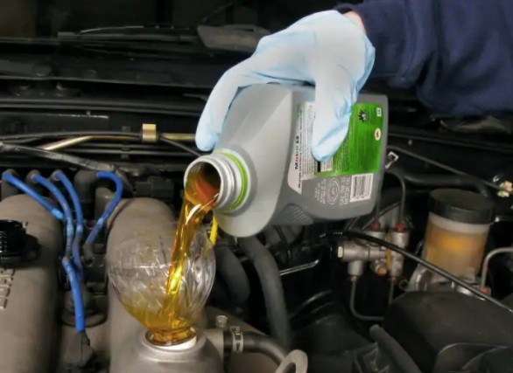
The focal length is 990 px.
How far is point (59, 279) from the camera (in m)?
1.072
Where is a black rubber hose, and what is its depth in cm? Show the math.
Pixel: (270, 288)
Edges: (253, 237), (288, 347)
Apparent size = √((288 − 253)² + (347 − 237)²) = 115 px
Physical size ≈ 13.1 cm
Distance from the camera = focal length × physical size ÷ apparent size = 990 × 13.1 ÷ 115 = 112.8 cm
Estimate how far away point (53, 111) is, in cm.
123.8
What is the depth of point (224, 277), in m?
1.169
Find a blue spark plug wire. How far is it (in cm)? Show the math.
Pixel: (77, 217)
Edges: (63, 172), (80, 279)
Apparent size = √((80 − 63)² + (279 − 172)²) = 108 px
Physical size ≈ 12.5 cm
Distance from the camera = focal length × physical size ÷ apparent size = 990 × 12.5 ÷ 108 = 114.6 cm
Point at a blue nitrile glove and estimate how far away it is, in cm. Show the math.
Pixel: (301, 63)
Edges: (200, 119), (373, 47)
Apparent size = √((373 − 200)² + (119 − 47)²) = 187 px
Physical size ≈ 18.2 cm
Distance from the camera = focal length × physical size ÷ apparent size = 990 × 18.2 ÷ 187 = 96.4 cm
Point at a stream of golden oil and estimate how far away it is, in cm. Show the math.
Pixel: (186, 230)
Edges: (162, 343), (206, 165)
Apparent size = √((206 − 162)² + (343 − 165)²) = 183 px
Physical size ≈ 17.2 cm
Distance from the camera = focal length × physical size ÷ apparent size = 990 × 17.2 ÷ 183 = 93.0 cm
